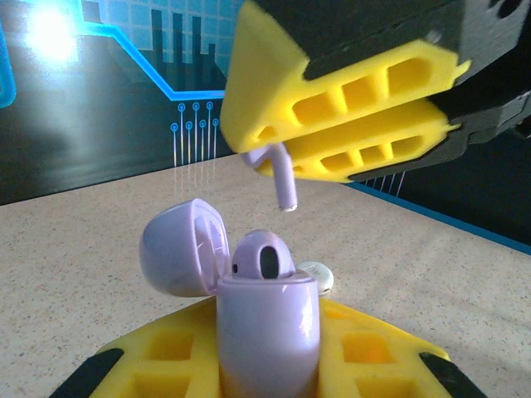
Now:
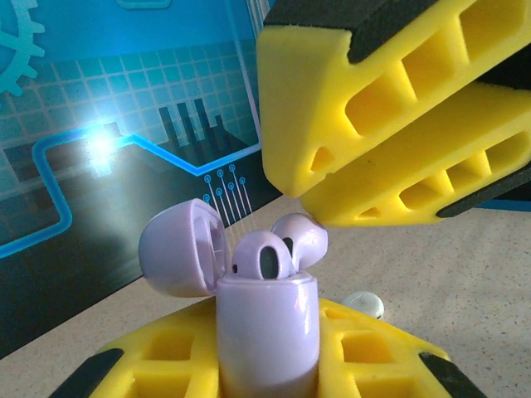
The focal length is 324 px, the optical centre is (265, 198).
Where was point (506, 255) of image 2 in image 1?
[446, 264]
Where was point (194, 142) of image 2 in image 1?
[179, 62]
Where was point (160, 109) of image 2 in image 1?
[153, 11]
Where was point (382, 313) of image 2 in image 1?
[330, 287]
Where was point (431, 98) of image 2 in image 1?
moved
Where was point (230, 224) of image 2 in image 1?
[190, 162]
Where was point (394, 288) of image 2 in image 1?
[344, 267]
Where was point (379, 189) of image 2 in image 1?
moved
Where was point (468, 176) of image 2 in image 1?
moved
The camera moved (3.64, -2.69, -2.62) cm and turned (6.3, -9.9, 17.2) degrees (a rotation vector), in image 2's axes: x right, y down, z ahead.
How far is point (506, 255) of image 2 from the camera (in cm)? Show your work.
Same point in image 1: (446, 264)
Lens distortion: small
Without the rotation = (446, 264) rotated by (-6.3, 9.9, -17.2) degrees = (552, 238)
Parallax in x = 552 - 506 = 46 px
Pixels from centre = 552 - 265 = 287 px
Depth = (focal length * move right - pixels from centre * move ahead) / parallax = (324 * 3.64 - 287 * (-2.62)) / 46 = (1179.36 - (-751.94)) / 46 = 1931.3 / 46 = 42.0 cm
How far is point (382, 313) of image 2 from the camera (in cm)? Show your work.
Same point in image 1: (330, 287)
Lens distortion: small
Without the rotation = (330, 287) rotated by (-6.3, 9.9, -17.2) degrees = (426, 298)
Parallax in x = 426 - 382 = 44 px
Pixels from centre = 426 - 265 = 161 px
Depth = (focal length * move right - pixels from centre * move ahead) / parallax = (324 * 3.64 - 161 * (-2.62)) / 44 = (1179.36 - (-421.82)) / 44 = 1601.18 / 44 = 36.4 cm
